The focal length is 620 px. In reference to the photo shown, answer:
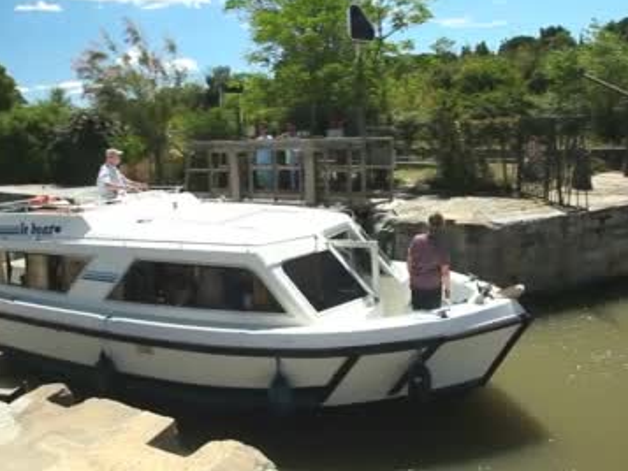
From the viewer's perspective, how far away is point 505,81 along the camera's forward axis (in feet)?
107

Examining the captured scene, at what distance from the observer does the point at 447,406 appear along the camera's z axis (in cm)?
672

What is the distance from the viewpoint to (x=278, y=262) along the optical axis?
623 cm

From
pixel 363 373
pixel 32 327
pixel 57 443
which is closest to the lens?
pixel 57 443

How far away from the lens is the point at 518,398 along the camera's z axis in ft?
22.9

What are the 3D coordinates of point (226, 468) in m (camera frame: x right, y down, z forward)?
(-0.52, 1.38, 3.61)

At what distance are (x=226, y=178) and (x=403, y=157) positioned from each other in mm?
5362

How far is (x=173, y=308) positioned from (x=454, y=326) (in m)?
2.88

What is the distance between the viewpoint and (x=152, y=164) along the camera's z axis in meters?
20.8

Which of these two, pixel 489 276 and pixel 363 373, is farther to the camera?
pixel 489 276

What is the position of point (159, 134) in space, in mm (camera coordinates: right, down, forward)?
(-5273, -3441, 20791)

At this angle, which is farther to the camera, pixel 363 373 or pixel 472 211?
pixel 472 211

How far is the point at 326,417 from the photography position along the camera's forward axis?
646cm

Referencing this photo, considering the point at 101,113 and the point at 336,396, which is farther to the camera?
the point at 101,113

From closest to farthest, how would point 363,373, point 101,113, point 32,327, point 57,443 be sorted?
point 57,443 → point 363,373 → point 32,327 → point 101,113

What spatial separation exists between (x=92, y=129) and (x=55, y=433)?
2079 centimetres

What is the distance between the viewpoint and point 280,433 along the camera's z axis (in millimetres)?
6317

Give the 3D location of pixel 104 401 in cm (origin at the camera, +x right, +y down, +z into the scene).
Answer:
(-156, 123, 451)

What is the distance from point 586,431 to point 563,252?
515 centimetres

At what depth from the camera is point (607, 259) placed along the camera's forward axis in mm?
11329

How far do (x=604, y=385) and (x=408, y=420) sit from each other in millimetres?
2509

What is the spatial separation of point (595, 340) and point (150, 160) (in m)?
16.0

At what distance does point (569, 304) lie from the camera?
1031cm
